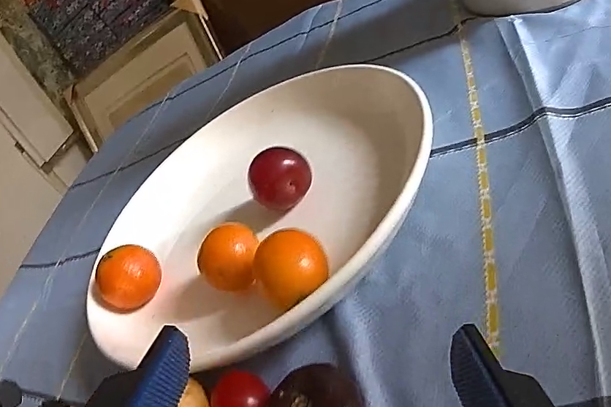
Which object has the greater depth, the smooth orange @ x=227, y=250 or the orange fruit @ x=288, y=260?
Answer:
the smooth orange
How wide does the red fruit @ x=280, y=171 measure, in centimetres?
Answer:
3.9cm
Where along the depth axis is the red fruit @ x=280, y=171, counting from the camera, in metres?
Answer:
0.263m
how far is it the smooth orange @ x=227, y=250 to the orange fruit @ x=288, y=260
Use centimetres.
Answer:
4.6cm
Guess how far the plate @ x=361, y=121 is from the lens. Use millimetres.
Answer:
308mm
